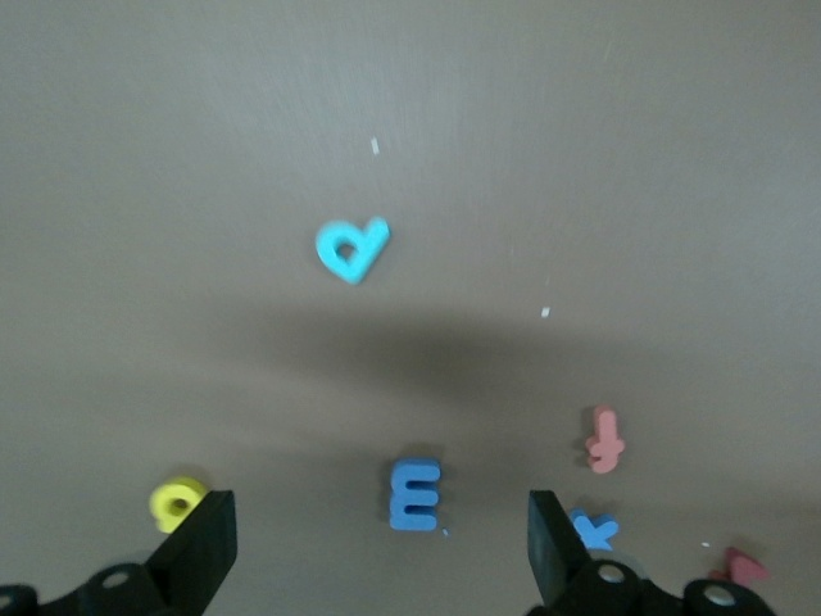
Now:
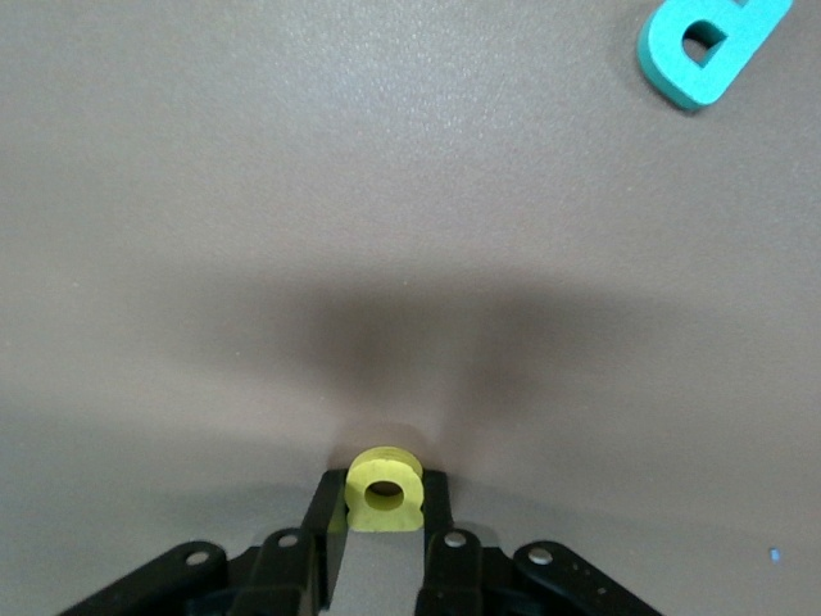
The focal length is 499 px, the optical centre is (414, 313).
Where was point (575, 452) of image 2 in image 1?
[313, 473]
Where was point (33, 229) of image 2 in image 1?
out of view
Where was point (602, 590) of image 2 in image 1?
on the gripper
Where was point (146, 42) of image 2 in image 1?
[44, 246]
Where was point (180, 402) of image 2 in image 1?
[68, 449]
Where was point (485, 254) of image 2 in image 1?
[247, 359]
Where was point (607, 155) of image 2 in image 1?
[310, 304]
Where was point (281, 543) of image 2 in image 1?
on the gripper
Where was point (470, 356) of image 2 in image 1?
[244, 417]
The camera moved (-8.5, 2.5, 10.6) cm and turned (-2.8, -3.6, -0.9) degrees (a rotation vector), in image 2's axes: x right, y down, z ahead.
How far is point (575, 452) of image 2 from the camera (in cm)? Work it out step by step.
Match in image 1: (313, 473)
Lens distortion: small
Without the rotation = (313, 473) rotated by (2.8, 3.6, 0.9) degrees = (344, 444)
Disparity in x = 344 - 575 = -231 px
Pixels from centre = 344 - 414 = -70 px
Depth = (focal length · move right - pixels from centre · move ahead) / disparity = (499 · (-8.5) - (-70) · 10.6) / (-231) = (-4241.5 - (-742)) / (-231) = -3499.5 / (-231) = 15.1 cm
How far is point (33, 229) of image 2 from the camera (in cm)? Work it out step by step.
Match in image 1: out of view, so can't triangulate
Depth ≈ 13.9 cm
